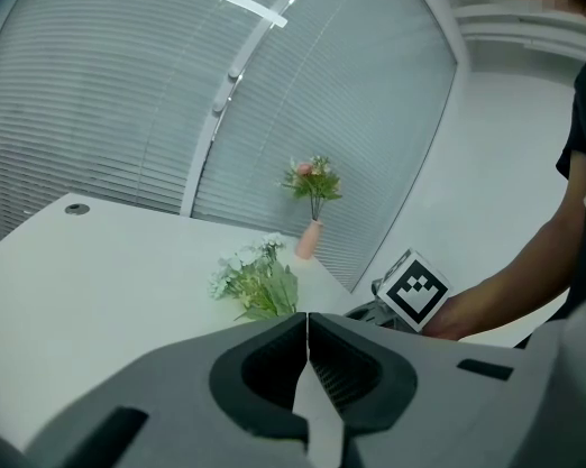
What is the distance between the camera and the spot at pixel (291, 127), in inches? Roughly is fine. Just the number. 20
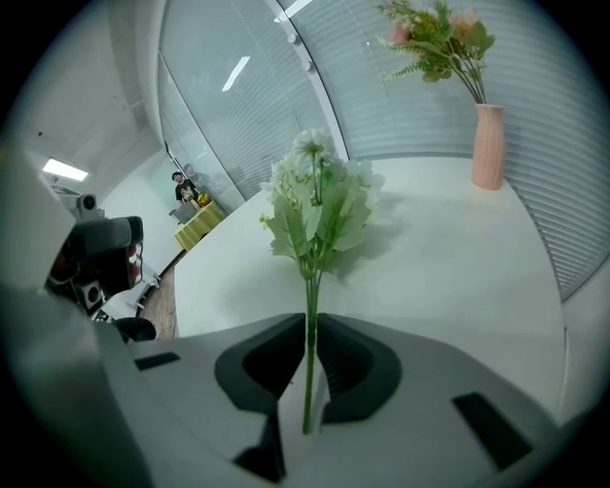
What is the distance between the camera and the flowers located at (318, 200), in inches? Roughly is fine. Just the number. 5
